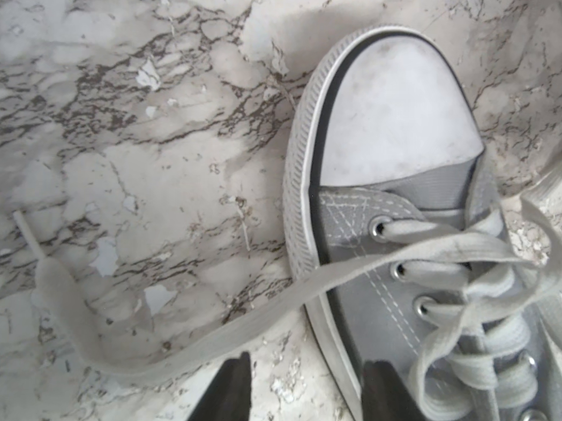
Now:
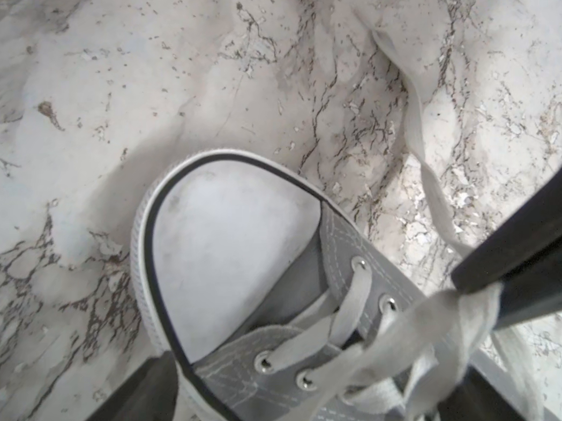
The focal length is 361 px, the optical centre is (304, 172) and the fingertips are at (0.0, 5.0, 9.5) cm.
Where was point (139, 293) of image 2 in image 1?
[310, 101]
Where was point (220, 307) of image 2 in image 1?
[375, 155]
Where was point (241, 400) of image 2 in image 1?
[340, 244]
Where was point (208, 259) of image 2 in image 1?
[387, 110]
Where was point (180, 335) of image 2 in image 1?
[327, 155]
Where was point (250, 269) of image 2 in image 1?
[415, 144]
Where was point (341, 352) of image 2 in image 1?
[448, 266]
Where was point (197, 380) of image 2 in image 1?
[317, 202]
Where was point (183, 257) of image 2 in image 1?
[369, 95]
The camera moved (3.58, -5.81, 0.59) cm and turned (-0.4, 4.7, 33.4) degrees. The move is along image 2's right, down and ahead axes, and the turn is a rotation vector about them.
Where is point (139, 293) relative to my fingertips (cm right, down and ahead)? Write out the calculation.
Match in image 1: (310, 101)
Lens distortion: small
Without the rotation = (310, 101) rotated by (0.4, -4.7, -33.4) degrees = (241, 115)
Shift in y = 115 - 293 = -178 px
Pixels from centre = 115 - 172 = -57 px
Depth = (focal length × move down - pixels from centre × move ahead) / shift = (361 × (-5.81) - (-57) × 0.59) / (-178) = (-2097.41 - (-33.63)) / (-178) = -2063.78 / (-178) = 11.6 cm
Right of the camera ≈ -5.3 cm
Down from the camera ≈ 3.6 cm
Offset = (right, down, depth) - fingertips = (-5.3, 3.6, 11.6) - (0.0, 5.0, 9.5) = (-5.3, -1.4, 2.1) cm
Would closing now pinch that exact spot? no
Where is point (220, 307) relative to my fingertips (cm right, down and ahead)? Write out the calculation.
Match in image 1: (375, 155)
Lens distortion: small
Without the rotation = (375, 155) rotated by (0.4, -4.7, -33.4) degrees = (325, 125)
Shift in y = 125 - 307 = -182 px
Pixels from centre = 125 - 172 = -47 px
Depth = (focal length × move down - pixels from centre × move ahead) / shift = (361 × (-5.81) - (-47) × 0.59) / (-182) = (-2097.41 - (-27.73)) / (-182) = -2069.68 / (-182) = 11.4 cm
Right of the camera ≈ -2.7 cm
Down from the camera ≈ 4.0 cm
Offset = (right, down, depth) - fingertips = (-2.7, 4.0, 11.4) - (0.0, 5.0, 9.5) = (-2.7, -1.0, 1.9) cm
Would closing now pinch that exact spot? no
